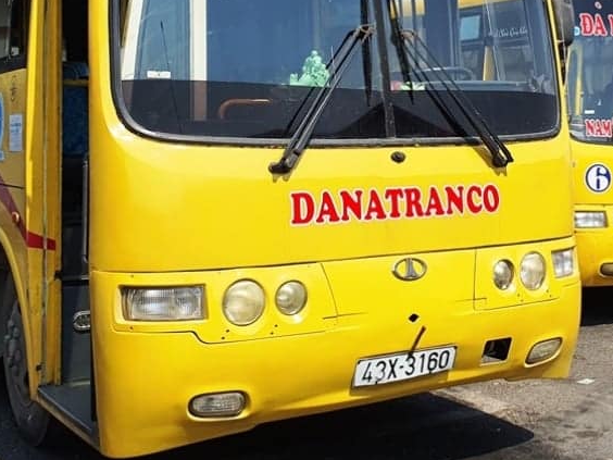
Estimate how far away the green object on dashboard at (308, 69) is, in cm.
439.1
